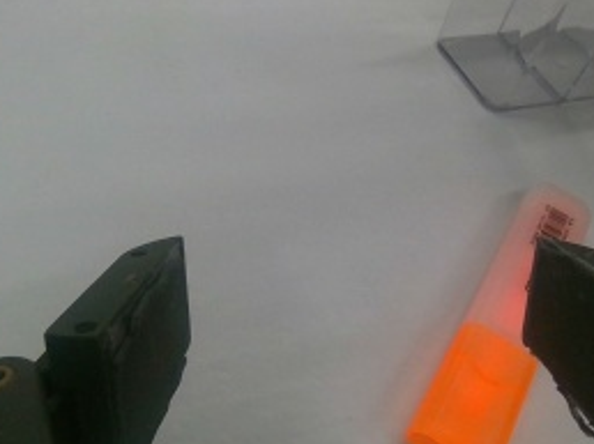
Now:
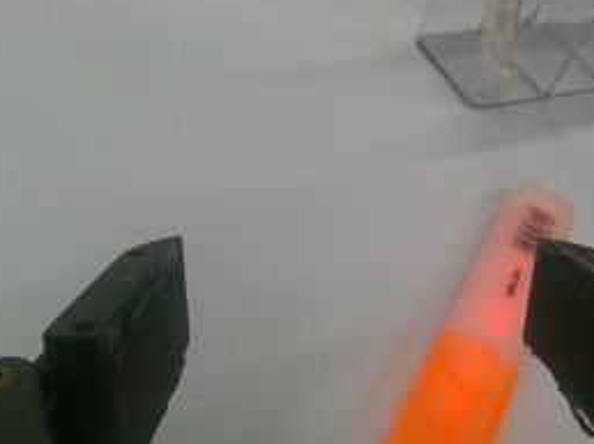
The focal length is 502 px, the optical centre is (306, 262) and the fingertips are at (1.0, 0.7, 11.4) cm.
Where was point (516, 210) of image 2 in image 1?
[535, 210]
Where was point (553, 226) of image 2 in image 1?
[570, 226]
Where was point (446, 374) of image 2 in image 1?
[467, 363]
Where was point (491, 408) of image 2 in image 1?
[511, 395]
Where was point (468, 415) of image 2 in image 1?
[489, 401]
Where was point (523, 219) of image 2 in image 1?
[541, 219]
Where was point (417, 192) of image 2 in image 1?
[438, 191]
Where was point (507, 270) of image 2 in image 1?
[525, 267]
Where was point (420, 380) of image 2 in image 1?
[442, 368]
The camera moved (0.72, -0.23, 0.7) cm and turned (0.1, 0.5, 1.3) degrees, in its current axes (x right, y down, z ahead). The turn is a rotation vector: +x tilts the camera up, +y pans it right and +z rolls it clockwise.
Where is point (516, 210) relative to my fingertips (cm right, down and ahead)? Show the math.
In image 1: (535, 210)
Lens distortion: small
Corrected for the turn = (535, 210) rotated by (-0.1, -0.5, -1.3) degrees = (528, 206)
Parallax in x = 528 − 516 = 12 px
Pixels from centre = 528 − 306 = 222 px
Depth = (focal length × move right − pixels from centre × move ahead) ÷ parallax = (502 × 0.72 − 222 × 0.7) ÷ 12 = (361.44 − 155.4) ÷ 12 = 206.04 ÷ 12 = 17.2 cm
Right of the camera = (x − centre x) × depth ÷ focal length = (516 − 306) × 17.2 ÷ 502 = 7.2 cm
Down from the camera = (y − centre y) × depth ÷ focal length = (210 − 262) × 17.2 ÷ 502 = -1.8 cm
Offset = (right, down, depth) − fingertips = (7.2, -1.8, 17.2) − (1.0, 0.7, 11.4) = (6.2, -2.5, 5.8) cm
If I closed now, would that point be between the fingertips? no
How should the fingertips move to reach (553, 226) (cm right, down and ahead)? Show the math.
In image 1: (570, 226)
Lens distortion: small
Corrected for the turn = (570, 226) rotated by (-0.1, -0.5, -1.3) degrees = (564, 221)
Parallax in x = 564 − 553 = 11 px
Pixels from centre = 564 − 306 = 258 px
Depth = (focal length × move right − pixels from centre × move ahead) ÷ parallax = (502 × 0.72 − 258 × 0.7) ÷ 11 = (361.44 − 180.6) ÷ 11 = 180.84 ÷ 11 = 16.4 cm
Right of the camera = (x − centre x) × depth ÷ focal length = (553 − 306) × 16.4 ÷ 502 = 8.1 cm
Down from the camera = (y − centre y) × depth ÷ focal length = (226 − 262) × 16.4 ÷ 502 = -1.2 cm
Offset = (right, down, depth) − fingertips = (8.1, -1.2, 16.4) − (1.0, 0.7, 11.4) = (7.1, -1.9, 5.0) cm
If I closed now, would that point be between the fingertips? no
